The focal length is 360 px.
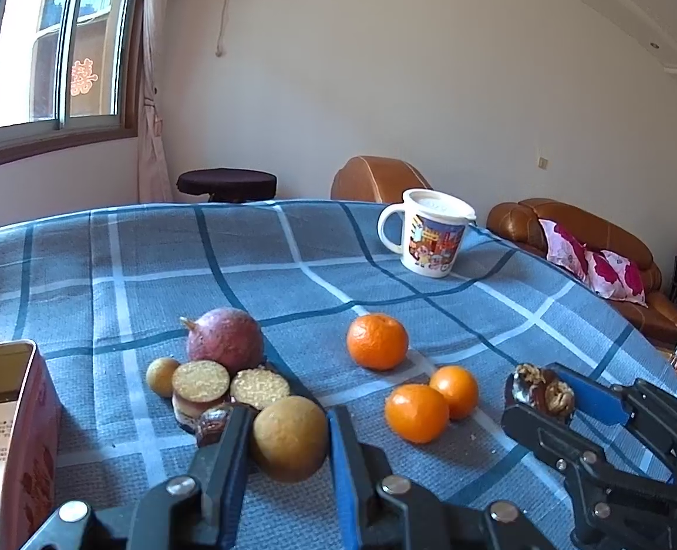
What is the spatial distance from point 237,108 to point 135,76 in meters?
0.739

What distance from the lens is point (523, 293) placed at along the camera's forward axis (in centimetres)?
41.8

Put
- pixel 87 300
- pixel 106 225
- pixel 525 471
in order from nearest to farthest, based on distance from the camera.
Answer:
pixel 525 471 → pixel 87 300 → pixel 106 225

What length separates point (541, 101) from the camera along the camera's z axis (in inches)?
90.43

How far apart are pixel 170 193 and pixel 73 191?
2.852 ft

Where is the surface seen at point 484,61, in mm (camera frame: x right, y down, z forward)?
(1121, -1610, 2174)

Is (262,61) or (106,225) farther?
(262,61)

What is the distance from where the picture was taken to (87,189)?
151.7cm

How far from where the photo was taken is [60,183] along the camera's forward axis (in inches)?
50.11

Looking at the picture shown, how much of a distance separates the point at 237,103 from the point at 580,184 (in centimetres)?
284.5

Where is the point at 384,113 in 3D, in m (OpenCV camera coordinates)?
(0.348, -1.130, 2.322)

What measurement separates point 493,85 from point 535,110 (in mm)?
414

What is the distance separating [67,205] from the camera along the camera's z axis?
1.358 m

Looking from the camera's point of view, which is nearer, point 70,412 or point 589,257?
point 70,412

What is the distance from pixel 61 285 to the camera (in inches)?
10.71

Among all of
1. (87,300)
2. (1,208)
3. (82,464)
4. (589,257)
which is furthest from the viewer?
(589,257)

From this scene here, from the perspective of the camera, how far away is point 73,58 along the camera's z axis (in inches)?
45.77

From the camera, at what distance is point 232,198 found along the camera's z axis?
1.977 metres

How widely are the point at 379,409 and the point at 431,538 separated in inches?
6.86

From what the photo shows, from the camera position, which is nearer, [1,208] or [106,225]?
[106,225]

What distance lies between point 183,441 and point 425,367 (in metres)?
0.188

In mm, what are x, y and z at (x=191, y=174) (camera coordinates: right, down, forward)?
(-884, -650, 2032)

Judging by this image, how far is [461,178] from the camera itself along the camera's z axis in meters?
2.528
